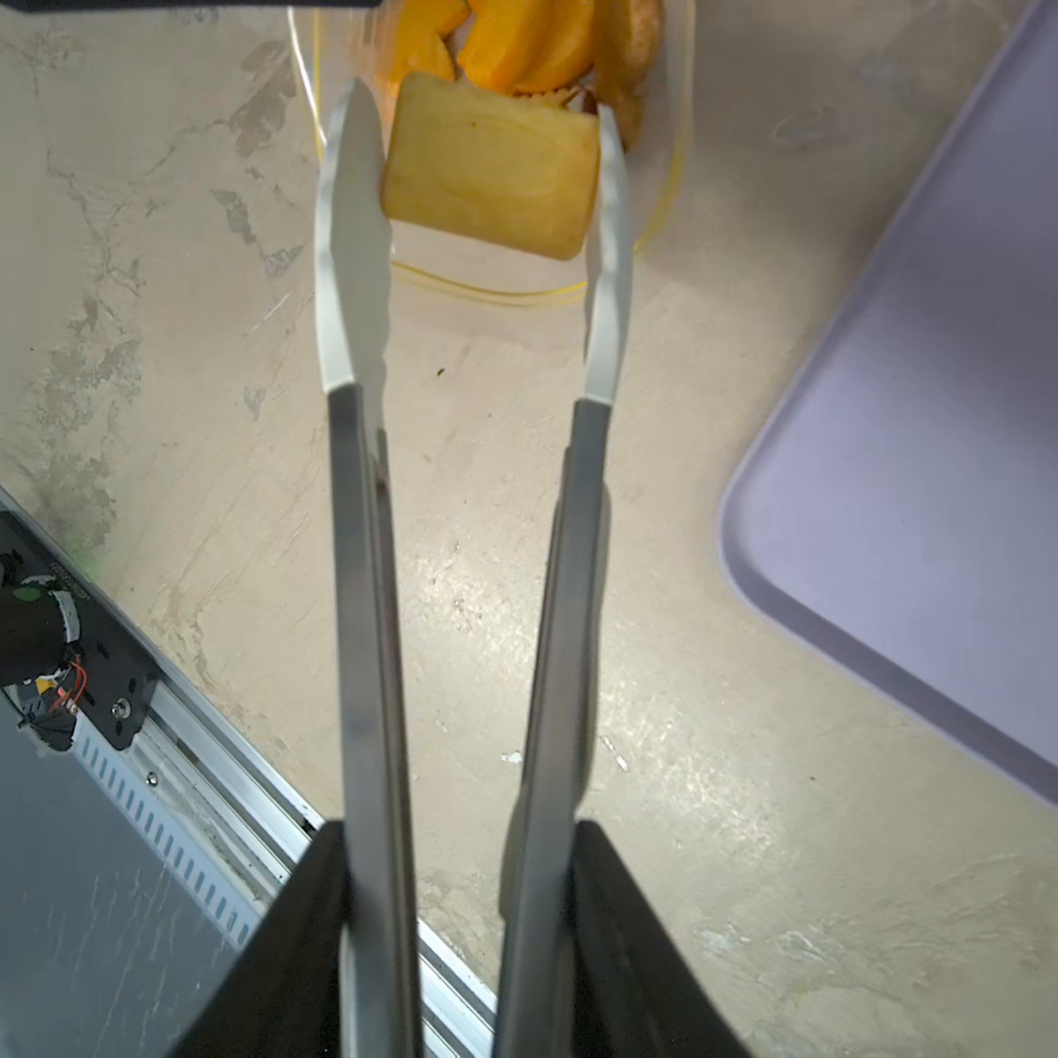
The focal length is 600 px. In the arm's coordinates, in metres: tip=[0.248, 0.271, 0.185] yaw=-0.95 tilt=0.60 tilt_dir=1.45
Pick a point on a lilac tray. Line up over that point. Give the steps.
Lilac tray: at (1019, 504)
Spot straight below the gripper: (465, 864)
Offset right in the image ≈ 0.114 m
Offset up in the image ≈ 0.051 m
Image right, in the arm's axes = (cos(yaw), sin(yaw)) = (cos(-0.95), sin(-0.95)) = (0.582, -0.813)
Image up, in the arm's axes = (-sin(yaw), cos(yaw)) = (0.813, 0.582)
Move = offset right * image right + offset up * image up = 0.114 * (0.582, -0.813) + 0.051 * (0.813, 0.582) = (0.108, -0.063) m
Target = tip + move = (0.248, 0.271) + (0.108, -0.063) = (0.356, 0.208) m
Distance to move = sqrt(0.108^2 + (-0.063)^2) = 0.125 m
Lined up before moving (within 0.02 m)? 0.125 >= 0.02, so no
